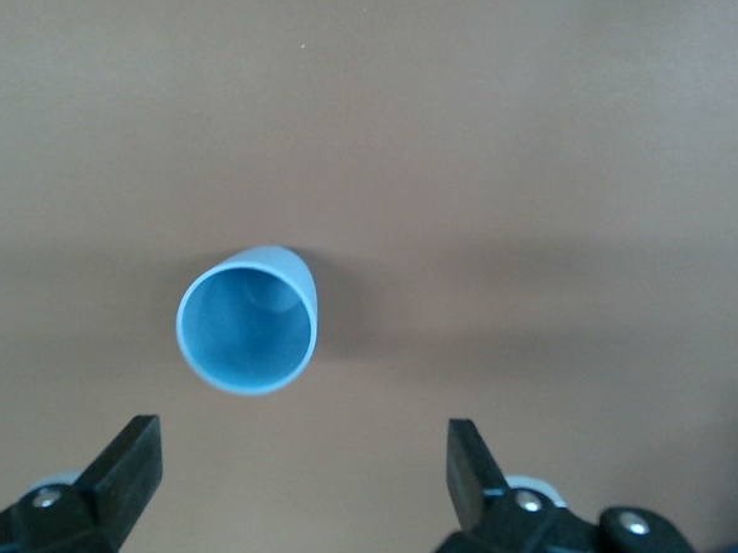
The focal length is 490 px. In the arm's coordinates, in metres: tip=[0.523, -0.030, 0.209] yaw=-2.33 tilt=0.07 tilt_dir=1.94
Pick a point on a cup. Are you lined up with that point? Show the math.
Cup: pixel (246, 320)
Going straight down, the gripper lands at: (332, 279)
Offset right in the image ≈ -0.063 m
Offset up in the image ≈ -0.025 m
Image right, in the arm's axes = (cos(yaw), sin(yaw)) = (cos(-2.33), sin(-2.33)) = (-0.688, -0.725)
Image up, in the arm's axes = (-sin(yaw), cos(yaw)) = (0.725, -0.688)
Move = offset right × image right + offset up × image up = -0.063 × (-0.688, -0.725) + (-0.025) × (0.725, -0.688) = (0.025, 0.063) m
Goal = tip + move = (0.523, -0.030) + (0.025, 0.063) = (0.548, 0.033) m
Length of the move = √(0.025² + 0.063²) = 0.068 m
Lined up (within 0.02 m)? 0.068 ≥ 0.02, so no
